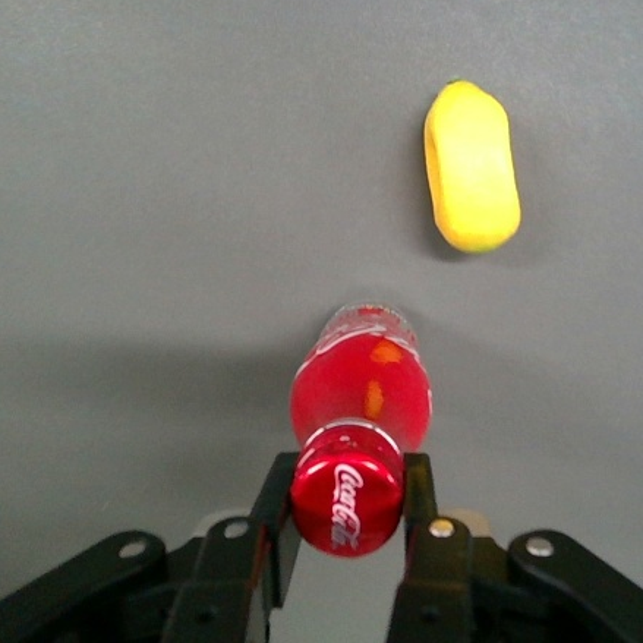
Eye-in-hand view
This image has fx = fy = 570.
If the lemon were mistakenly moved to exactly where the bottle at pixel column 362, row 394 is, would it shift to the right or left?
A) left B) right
A

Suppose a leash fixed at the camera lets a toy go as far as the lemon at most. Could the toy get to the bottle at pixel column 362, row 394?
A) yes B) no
A

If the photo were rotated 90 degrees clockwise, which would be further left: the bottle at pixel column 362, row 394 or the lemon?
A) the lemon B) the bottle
B

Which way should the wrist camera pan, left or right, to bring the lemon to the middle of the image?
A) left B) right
B

